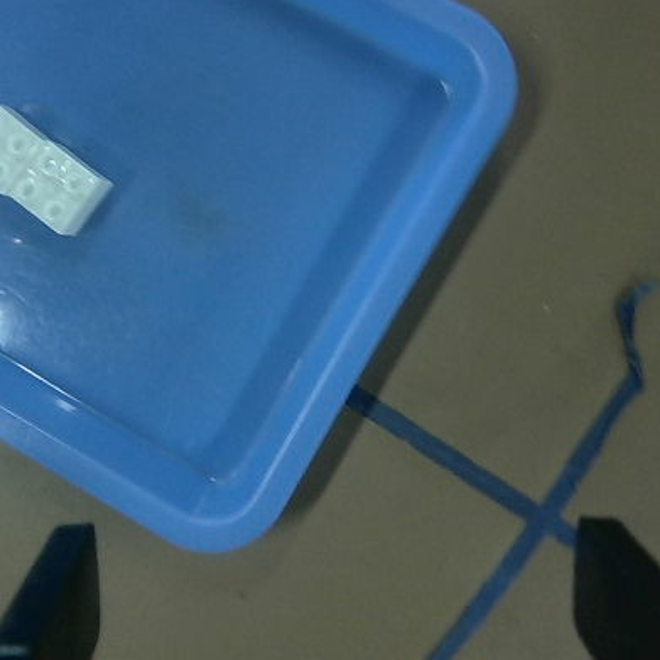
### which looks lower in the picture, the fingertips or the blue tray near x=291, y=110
The fingertips are lower in the picture.

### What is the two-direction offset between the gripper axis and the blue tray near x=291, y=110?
It's 0.5 centimetres left and 10.7 centimetres up in the gripper's frame.

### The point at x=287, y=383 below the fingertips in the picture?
No.

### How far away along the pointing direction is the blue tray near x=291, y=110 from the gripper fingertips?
Looks like 21.9 centimetres.

